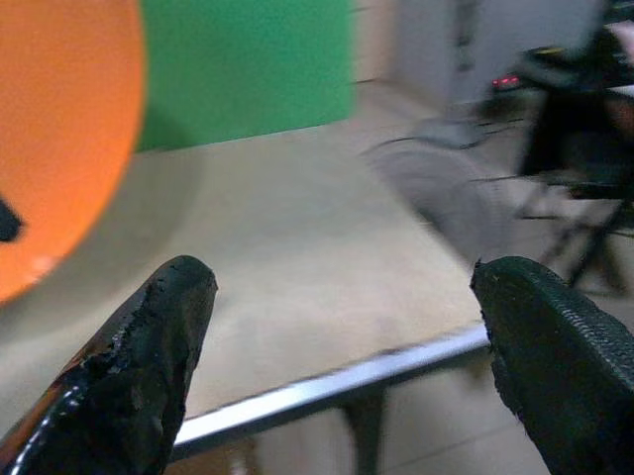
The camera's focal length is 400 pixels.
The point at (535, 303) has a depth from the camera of 7.6 cm.
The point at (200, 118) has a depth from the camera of 45.1 cm.
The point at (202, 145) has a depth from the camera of 47.1 cm.
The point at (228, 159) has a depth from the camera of 44.6 cm.
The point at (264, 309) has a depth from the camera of 26.9 cm.
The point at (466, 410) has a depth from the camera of 86.6 cm.
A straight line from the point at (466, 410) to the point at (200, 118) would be 80.0 cm long.
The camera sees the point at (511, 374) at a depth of 8.3 cm.
